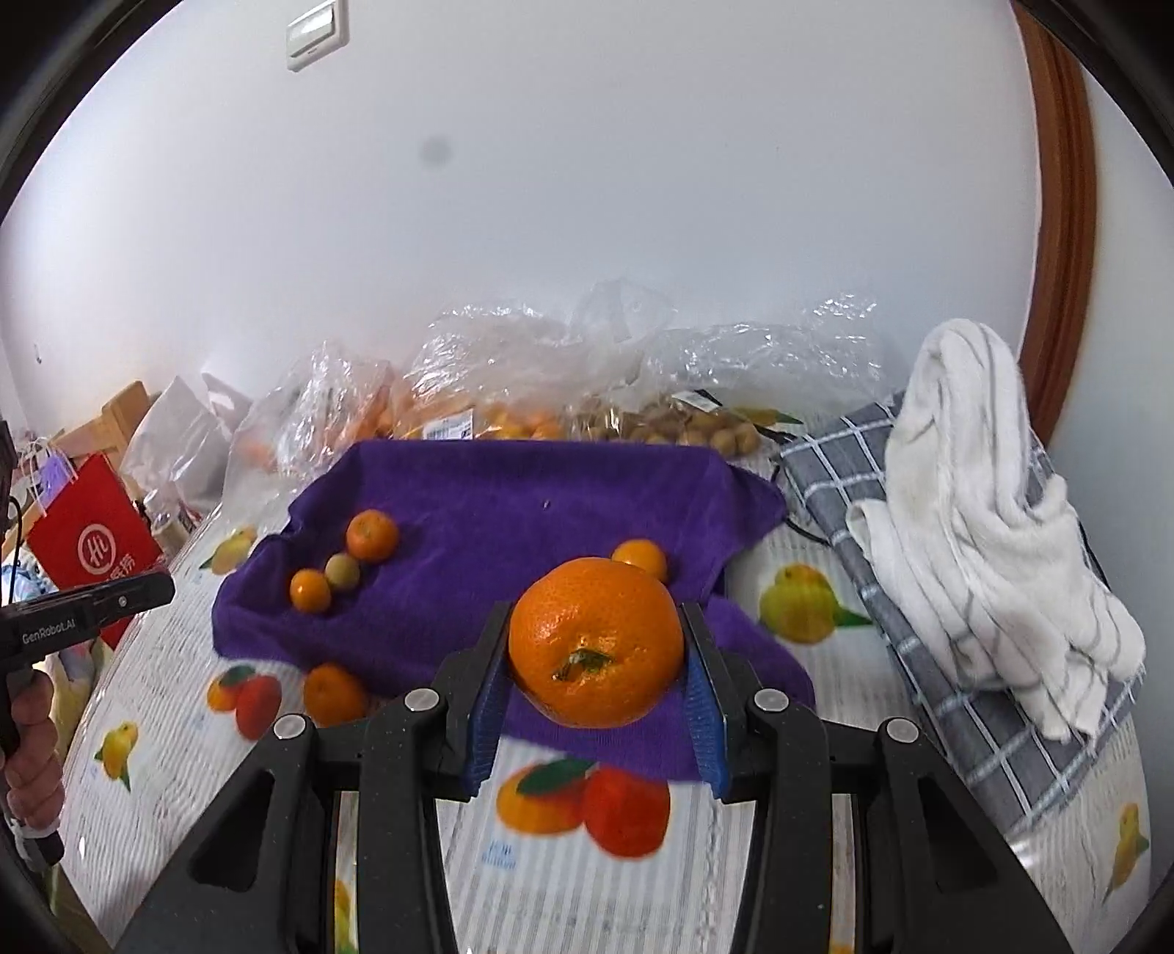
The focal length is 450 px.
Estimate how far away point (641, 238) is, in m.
0.365
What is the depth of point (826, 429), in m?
0.318
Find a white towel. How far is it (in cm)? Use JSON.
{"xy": [984, 500], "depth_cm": 17.8}
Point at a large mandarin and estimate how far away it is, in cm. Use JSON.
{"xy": [596, 641], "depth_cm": 9.0}
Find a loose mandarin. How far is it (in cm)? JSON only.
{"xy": [334, 692], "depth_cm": 20.2}
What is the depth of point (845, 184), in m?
0.290
